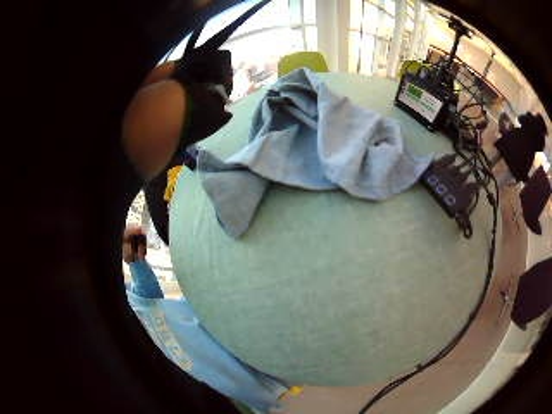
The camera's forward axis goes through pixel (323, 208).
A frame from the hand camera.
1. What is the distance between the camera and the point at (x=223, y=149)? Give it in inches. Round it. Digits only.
10
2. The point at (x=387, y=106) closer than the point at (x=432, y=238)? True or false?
False.
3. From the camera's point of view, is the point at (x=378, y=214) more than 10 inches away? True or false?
False.
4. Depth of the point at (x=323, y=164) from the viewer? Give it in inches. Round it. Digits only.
6
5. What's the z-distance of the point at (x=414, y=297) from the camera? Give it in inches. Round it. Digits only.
5
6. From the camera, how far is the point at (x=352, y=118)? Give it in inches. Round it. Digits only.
7
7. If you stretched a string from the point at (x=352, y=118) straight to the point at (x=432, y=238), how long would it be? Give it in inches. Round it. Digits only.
8
